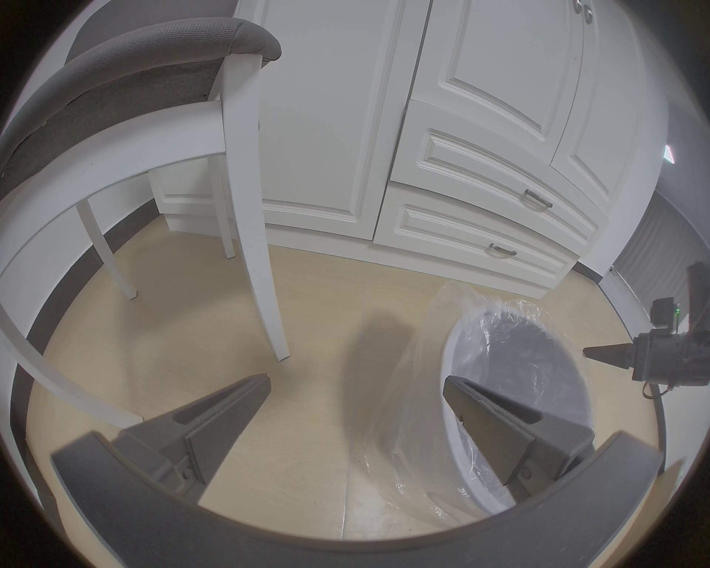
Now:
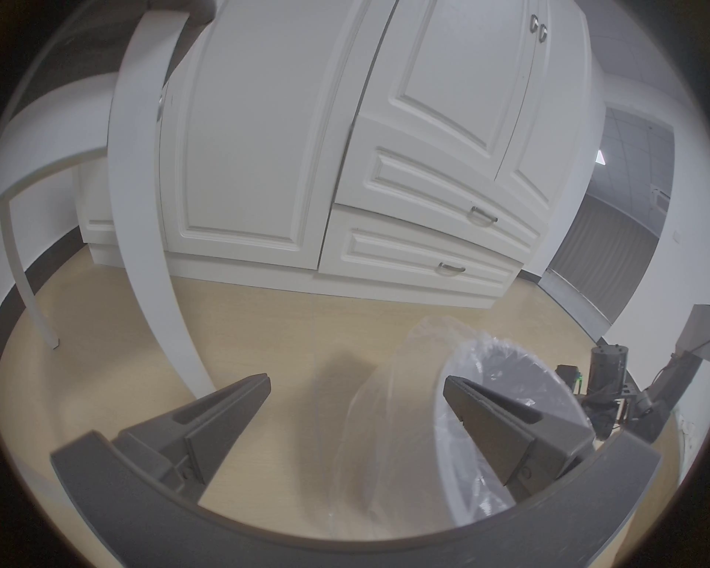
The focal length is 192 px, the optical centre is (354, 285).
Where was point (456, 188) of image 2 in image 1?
[509, 170]
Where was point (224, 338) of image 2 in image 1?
[288, 293]
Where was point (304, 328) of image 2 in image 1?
[357, 291]
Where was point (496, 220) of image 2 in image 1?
[551, 205]
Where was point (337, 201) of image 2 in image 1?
[392, 178]
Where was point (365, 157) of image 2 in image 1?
[418, 138]
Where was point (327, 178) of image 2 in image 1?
[383, 158]
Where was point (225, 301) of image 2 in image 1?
[289, 263]
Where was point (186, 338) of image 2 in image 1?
[270, 280]
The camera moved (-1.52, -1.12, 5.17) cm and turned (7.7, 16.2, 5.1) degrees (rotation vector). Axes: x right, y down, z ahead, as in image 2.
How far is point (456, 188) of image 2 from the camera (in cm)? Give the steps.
Same point in image 1: (509, 170)
Lens distortion: too large to triangulate
Depth by eye: about 39.8 cm
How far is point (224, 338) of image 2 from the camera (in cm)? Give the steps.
Same point in image 1: (288, 293)
Lens distortion: too large to triangulate
Depth by eye: about 34.0 cm
